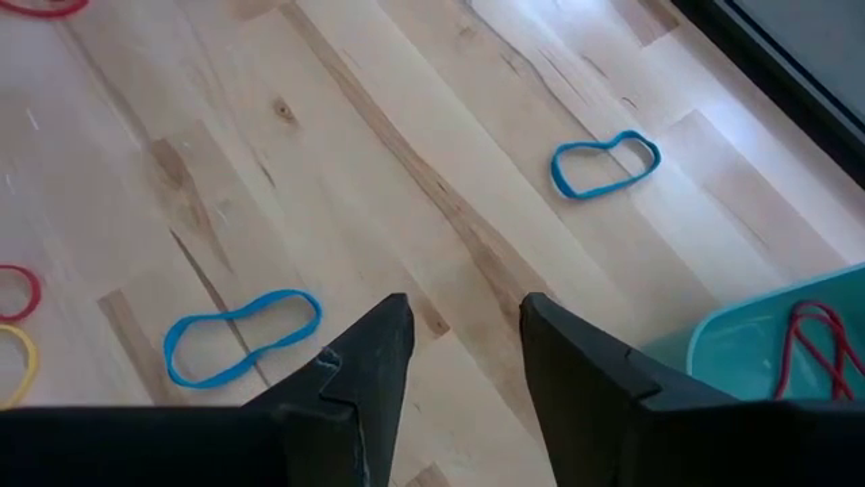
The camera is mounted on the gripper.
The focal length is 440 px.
**left/right + up/down from the gripper's centerline to the teal basket seen at (776,355)
Round it.**
Right 7 inches / down 3 inches

**remaining end effector advance to the teal basket seen at (776,355)? Round it.**
Approximately 4 inches

